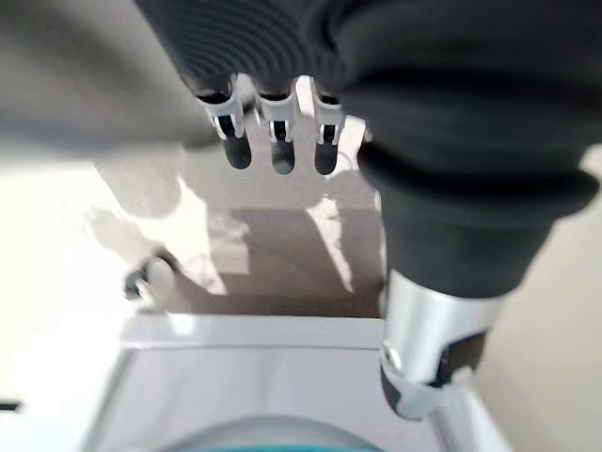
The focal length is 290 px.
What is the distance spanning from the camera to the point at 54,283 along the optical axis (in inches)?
27.63

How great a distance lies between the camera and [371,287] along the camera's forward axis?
0.664m

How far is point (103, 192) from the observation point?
598mm

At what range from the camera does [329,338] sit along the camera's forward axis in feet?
1.715

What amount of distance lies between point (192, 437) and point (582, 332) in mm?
620

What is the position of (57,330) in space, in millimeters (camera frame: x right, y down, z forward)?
(-624, 213, 764)

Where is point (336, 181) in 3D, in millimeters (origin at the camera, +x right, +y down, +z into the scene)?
(81, -136, 576)

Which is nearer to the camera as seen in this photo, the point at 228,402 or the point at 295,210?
the point at 228,402

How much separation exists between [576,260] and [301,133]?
52.6 cm

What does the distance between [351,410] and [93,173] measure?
0.634 metres

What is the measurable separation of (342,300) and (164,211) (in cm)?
44.7

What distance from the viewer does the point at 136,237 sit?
640 millimetres

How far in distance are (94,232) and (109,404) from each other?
15.12 inches

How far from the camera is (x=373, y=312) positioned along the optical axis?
692 millimetres

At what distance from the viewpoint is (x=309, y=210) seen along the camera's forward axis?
602 mm

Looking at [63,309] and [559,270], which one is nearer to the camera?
[559,270]

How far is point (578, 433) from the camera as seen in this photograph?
0.468 m

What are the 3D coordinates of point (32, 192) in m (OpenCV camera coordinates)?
(-0.546, -0.116, 0.605)

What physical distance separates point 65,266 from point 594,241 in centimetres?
104.1

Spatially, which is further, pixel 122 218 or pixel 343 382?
pixel 122 218

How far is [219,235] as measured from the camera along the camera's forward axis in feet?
2.074
